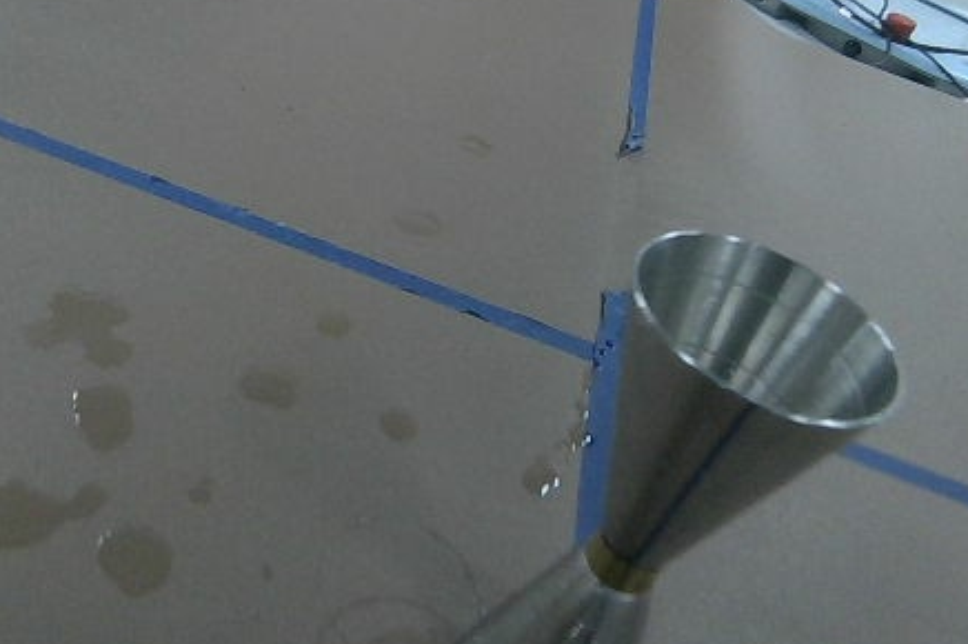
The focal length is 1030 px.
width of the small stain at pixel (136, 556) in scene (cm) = 1.8
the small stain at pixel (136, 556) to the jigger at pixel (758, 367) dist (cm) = 14.5
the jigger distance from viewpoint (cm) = 19.1
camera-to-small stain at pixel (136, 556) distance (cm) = 23.9
